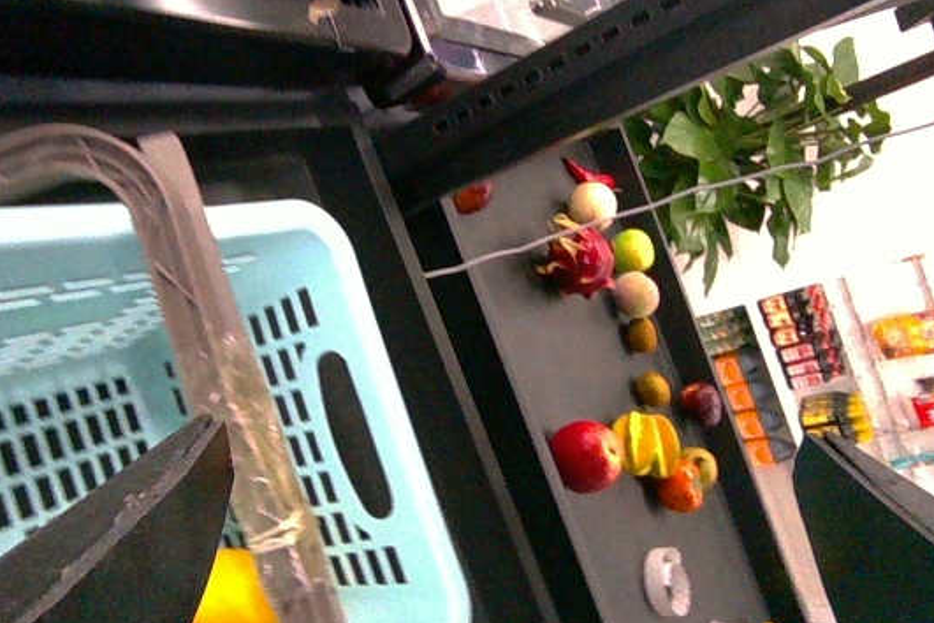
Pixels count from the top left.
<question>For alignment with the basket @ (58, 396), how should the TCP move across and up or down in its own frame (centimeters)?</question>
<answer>Left: 26.4 centimeters, down: 20.8 centimeters.</answer>
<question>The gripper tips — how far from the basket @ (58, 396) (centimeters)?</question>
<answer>44.4 centimeters.</answer>
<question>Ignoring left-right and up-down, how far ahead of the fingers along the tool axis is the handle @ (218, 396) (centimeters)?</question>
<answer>7.4 centimeters.</answer>
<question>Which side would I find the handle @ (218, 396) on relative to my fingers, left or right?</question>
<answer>Left.</answer>
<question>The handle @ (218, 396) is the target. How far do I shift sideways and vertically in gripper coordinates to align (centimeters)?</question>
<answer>Left: 7.1 centimeters, down: 4.7 centimeters.</answer>
